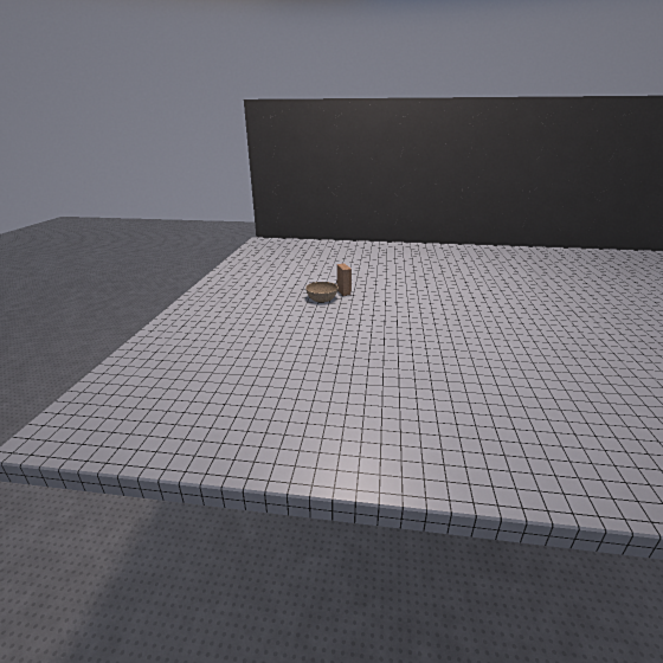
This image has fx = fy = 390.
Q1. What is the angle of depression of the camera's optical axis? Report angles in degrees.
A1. approximately 28°

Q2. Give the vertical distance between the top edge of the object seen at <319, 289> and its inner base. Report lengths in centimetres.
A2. approximately 2.1 cm

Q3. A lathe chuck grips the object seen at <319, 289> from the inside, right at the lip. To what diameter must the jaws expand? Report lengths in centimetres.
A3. approximately 6.1 cm

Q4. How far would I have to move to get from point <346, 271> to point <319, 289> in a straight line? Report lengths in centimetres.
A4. approximately 7.1 cm

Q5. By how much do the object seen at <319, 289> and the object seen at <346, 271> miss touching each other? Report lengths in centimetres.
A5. approximately 1.1 cm

